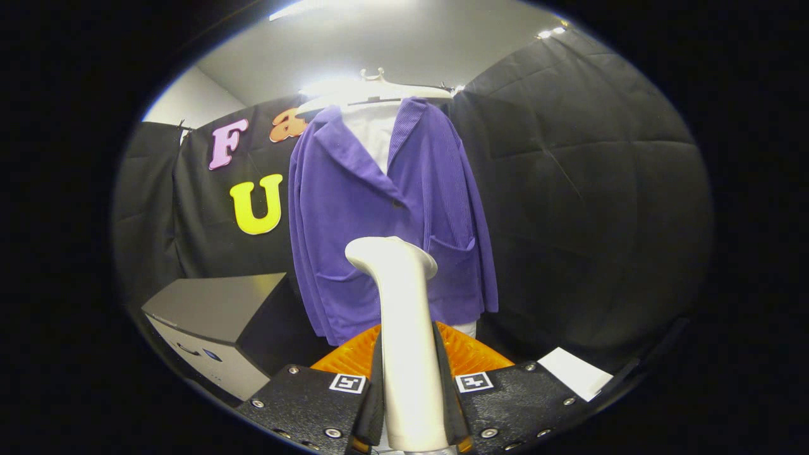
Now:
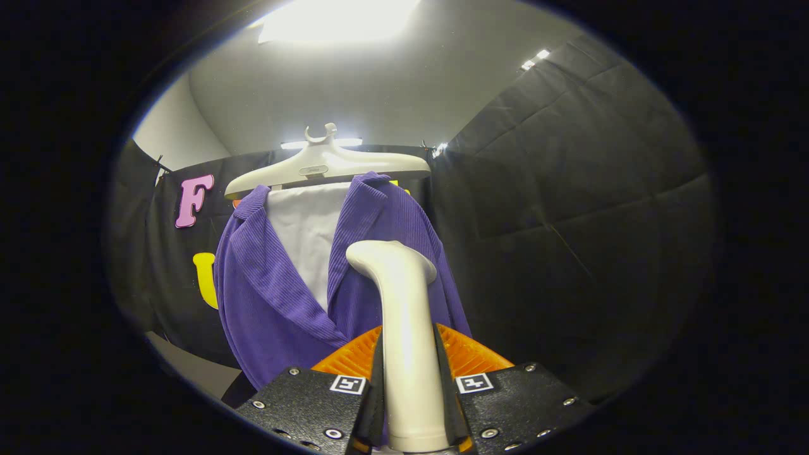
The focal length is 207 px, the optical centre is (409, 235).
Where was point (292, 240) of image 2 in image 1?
[361, 133]
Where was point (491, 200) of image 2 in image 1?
[502, 131]
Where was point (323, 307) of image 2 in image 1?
[385, 170]
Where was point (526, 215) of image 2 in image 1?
[529, 143]
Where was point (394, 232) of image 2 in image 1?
[431, 129]
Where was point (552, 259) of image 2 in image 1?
[547, 178]
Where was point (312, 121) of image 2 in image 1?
[331, 68]
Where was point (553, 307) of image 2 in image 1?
[549, 219]
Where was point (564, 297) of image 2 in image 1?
[557, 210]
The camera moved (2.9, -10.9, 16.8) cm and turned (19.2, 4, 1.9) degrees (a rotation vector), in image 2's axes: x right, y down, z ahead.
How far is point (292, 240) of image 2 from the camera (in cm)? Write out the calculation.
Same point in image 1: (361, 133)
Lens distortion: too large to triangulate
Depth by eye ≈ 25.1 cm
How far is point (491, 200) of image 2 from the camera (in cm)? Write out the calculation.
Same point in image 1: (502, 131)
Lens distortion: too large to triangulate
Depth by eye ≈ 72.3 cm
